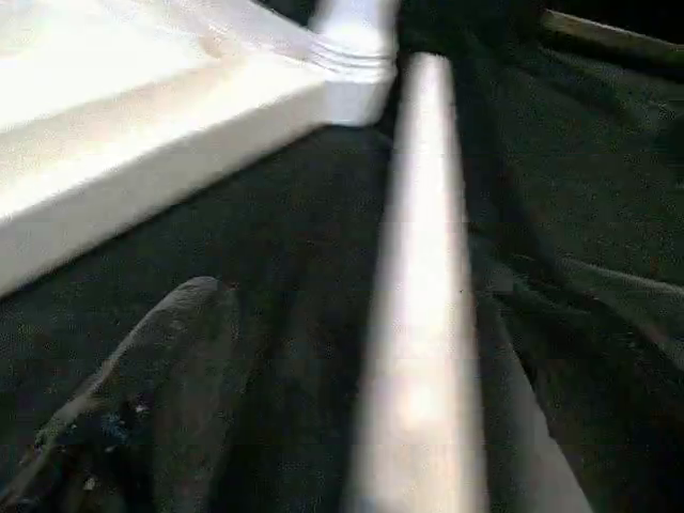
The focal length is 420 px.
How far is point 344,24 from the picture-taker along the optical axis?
263mm

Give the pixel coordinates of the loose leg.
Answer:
[420,278]
